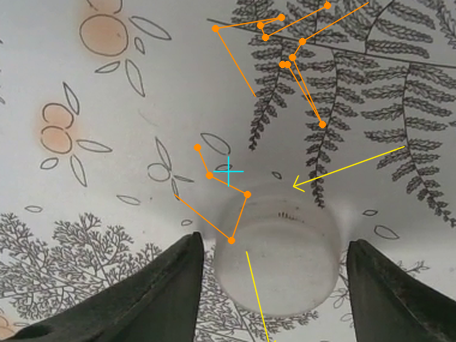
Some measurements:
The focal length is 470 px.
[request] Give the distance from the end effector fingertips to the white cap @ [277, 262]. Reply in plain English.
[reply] The white cap @ [277, 262] is 1.2 cm away.
